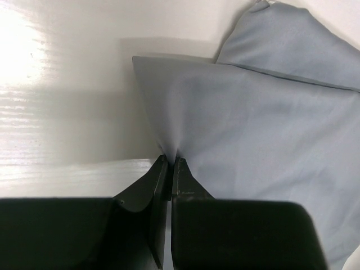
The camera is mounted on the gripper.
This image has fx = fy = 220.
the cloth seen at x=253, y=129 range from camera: 18 cm
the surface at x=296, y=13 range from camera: 14 cm
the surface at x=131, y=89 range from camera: 12 cm
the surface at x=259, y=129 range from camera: 18 cm
